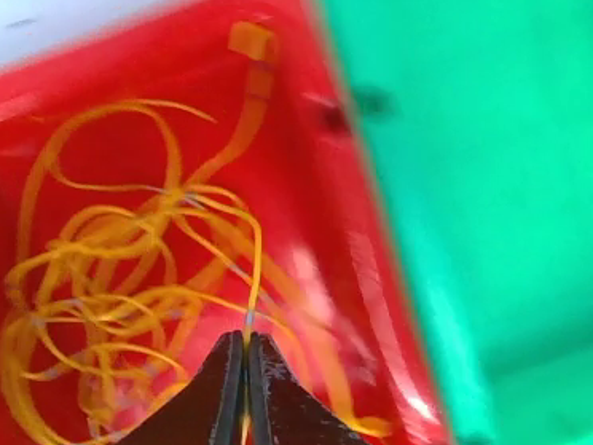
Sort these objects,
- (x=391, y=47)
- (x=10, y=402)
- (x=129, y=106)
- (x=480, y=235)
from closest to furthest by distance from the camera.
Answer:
(x=391, y=47) < (x=10, y=402) < (x=129, y=106) < (x=480, y=235)

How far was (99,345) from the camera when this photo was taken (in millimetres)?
205

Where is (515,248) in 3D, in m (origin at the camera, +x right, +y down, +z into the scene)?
(0.078, 0.010, 0.230)

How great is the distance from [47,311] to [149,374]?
0.041 m

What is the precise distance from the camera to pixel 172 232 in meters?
0.212

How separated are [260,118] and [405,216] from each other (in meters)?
0.082

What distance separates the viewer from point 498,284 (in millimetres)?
232

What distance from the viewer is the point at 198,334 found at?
217 millimetres

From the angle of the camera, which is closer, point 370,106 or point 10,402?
point 370,106

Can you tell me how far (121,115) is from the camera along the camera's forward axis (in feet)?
0.675

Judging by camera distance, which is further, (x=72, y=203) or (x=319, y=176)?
(x=72, y=203)

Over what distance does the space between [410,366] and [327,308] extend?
0.070 m

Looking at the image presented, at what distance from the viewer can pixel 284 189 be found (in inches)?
8.47

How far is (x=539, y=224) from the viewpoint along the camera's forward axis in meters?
0.230

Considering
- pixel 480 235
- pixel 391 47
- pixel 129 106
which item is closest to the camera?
pixel 391 47

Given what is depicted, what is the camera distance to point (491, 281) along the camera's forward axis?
0.232 meters

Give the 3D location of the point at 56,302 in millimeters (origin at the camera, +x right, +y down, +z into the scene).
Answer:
(-81, 27, 203)

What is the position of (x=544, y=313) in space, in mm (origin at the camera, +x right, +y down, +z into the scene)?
(91, 34, 235)

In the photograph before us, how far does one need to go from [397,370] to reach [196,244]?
0.293 feet

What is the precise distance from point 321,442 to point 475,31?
174 millimetres

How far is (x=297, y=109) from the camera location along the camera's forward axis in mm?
141

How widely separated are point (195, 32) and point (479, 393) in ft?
0.358

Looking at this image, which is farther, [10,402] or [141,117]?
[141,117]
